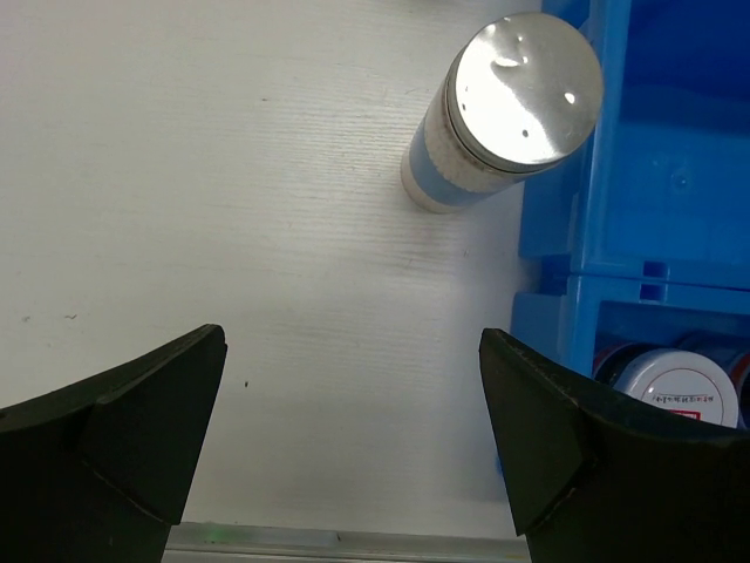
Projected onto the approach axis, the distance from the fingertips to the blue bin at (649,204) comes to 0.169m.
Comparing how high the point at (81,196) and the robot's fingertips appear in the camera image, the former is higher.
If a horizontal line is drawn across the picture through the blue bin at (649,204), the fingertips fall below it.
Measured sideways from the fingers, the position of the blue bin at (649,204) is 0.205m to the right.
